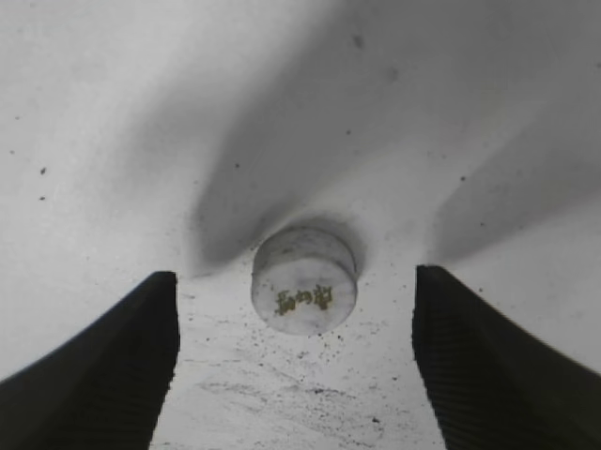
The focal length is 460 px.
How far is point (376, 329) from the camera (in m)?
0.142
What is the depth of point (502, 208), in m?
0.119
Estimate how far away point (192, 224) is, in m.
0.123
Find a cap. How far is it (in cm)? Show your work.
Position in the image: (303, 280)
Endpoints: (304, 225), (304, 335)
Size in the image = 335 - 225 = 110 px
Real size ≈ 3.1 cm
Distance from the camera = focal length · real size / size in the image = 460 · 3.1 / 110 = 13.0 cm
